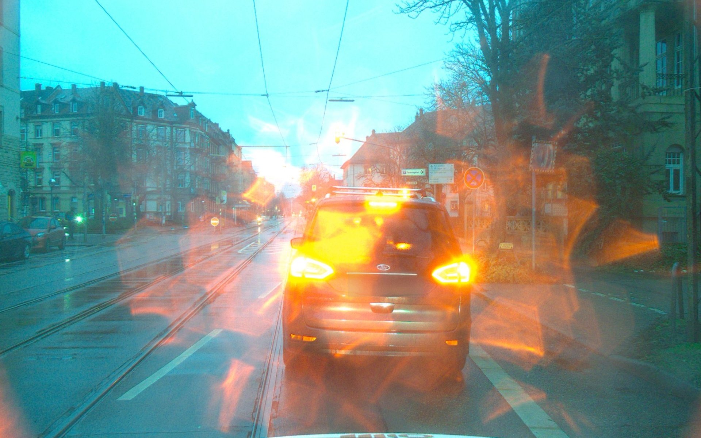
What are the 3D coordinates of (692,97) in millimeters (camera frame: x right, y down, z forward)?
(3789, -1269, 6637)

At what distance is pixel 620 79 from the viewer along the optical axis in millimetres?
23864

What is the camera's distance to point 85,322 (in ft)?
27.6

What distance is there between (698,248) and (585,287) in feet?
20.9

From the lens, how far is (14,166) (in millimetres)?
36022

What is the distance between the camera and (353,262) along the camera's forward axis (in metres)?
5.20

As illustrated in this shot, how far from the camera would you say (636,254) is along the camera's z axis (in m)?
16.6

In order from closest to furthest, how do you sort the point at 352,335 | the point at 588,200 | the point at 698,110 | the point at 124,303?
the point at 352,335, the point at 698,110, the point at 124,303, the point at 588,200

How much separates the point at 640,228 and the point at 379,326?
19782 mm

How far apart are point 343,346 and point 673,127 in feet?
68.7

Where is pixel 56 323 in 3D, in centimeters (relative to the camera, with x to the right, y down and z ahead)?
(-427, 147, 839)

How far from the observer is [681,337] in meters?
7.19

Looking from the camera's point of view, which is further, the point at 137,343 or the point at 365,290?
the point at 137,343

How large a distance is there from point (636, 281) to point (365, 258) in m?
10.3

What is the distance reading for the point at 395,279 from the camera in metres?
5.16

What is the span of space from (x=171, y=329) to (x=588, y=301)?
746cm

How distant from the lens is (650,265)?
16320 millimetres

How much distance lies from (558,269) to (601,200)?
2185mm

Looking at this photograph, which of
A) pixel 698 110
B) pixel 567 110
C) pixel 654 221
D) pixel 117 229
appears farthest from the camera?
pixel 117 229

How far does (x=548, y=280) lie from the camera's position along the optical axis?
13.7 m

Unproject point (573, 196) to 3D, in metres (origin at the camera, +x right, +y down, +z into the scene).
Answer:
(6.45, -0.53, 17.51)

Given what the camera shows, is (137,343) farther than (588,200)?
No
